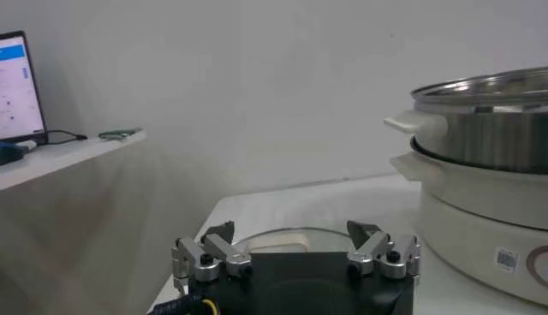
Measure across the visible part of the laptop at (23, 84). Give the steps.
Actual span ≈ 24.3 cm
Edges: (23, 32), (23, 136)
Span in pixels = 136 - 32 = 104 px
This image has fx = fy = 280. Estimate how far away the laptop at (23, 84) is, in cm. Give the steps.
Distance = focal length · actual span / span in pixels = 280 · 24.3 / 104 = 65.4 cm
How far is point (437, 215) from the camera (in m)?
0.35
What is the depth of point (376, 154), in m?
0.69
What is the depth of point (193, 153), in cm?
73.6
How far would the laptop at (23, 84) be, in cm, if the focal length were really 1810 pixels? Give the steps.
Distance = focal length · actual span / span in pixels = 1810 · 24.3 / 104 = 422.9 cm
